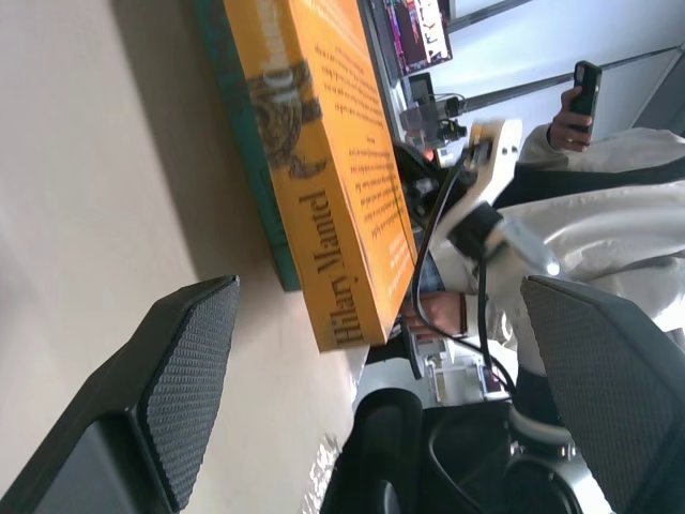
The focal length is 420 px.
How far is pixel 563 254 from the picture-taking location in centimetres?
83.3

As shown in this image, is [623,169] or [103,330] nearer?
[103,330]

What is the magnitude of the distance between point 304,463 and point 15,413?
153mm

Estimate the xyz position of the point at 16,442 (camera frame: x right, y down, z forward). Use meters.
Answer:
(-0.074, 0.042, 0.095)

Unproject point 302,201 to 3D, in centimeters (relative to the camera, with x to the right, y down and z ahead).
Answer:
(-1.6, -2.2, 16.8)

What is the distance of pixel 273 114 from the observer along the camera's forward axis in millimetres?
163

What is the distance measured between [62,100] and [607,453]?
0.527 feet

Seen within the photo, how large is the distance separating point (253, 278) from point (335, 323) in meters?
0.056

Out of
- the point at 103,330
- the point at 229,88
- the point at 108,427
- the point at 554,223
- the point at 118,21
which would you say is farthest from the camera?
the point at 554,223

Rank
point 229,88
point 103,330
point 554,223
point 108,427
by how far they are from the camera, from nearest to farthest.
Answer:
point 108,427 < point 103,330 < point 229,88 < point 554,223

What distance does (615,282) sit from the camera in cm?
80.0

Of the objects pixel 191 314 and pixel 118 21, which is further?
pixel 118 21

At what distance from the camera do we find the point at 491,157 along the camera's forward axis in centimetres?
32.8

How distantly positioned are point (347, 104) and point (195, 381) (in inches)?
6.24

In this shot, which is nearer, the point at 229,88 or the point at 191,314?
the point at 191,314

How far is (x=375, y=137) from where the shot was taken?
24.0cm

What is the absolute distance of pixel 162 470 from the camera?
0.205 ft

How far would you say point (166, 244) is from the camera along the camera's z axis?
15.6 centimetres

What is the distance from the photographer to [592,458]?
7.4 centimetres

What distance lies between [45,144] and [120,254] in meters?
0.037

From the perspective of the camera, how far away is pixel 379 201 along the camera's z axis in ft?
0.713

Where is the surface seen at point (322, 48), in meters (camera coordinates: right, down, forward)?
(-0.008, -0.090, 0.180)

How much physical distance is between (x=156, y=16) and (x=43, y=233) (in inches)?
4.57
